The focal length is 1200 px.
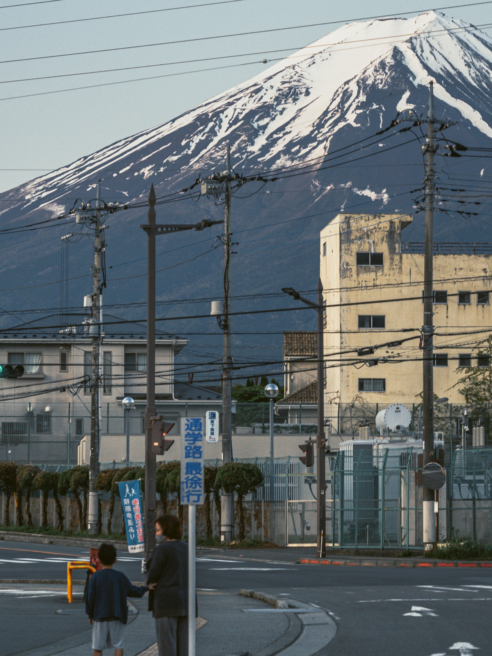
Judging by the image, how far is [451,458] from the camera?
132 ft

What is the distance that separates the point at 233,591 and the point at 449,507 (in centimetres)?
1524

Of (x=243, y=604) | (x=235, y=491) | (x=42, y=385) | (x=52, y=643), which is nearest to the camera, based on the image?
(x=52, y=643)

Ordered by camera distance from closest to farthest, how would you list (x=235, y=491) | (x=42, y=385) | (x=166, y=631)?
(x=166, y=631)
(x=235, y=491)
(x=42, y=385)

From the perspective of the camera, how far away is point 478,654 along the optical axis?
45.1 feet

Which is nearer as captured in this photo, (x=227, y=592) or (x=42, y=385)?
(x=227, y=592)

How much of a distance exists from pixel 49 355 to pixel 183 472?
67.9m

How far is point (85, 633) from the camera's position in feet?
57.7

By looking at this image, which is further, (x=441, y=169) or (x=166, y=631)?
(x=441, y=169)

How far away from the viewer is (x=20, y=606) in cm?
2247

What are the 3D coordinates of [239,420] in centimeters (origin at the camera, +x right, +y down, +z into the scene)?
(-35, 518, 6727)

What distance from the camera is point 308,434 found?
6666 centimetres

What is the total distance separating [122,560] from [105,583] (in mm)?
27522

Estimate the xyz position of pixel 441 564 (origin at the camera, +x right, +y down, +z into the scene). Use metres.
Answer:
(5.65, 6.85, 34.49)

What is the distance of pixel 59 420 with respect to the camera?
7625 cm

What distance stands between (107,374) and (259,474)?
32.0 meters

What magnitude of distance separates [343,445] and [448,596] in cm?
2504

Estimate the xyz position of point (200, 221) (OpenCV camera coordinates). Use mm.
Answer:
(-1096, -2570, 28966)

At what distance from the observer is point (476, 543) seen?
38159mm

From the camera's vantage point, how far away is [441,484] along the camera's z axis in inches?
1366

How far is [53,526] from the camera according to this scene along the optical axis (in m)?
58.6

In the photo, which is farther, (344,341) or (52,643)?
(344,341)

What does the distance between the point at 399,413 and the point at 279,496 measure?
222 inches
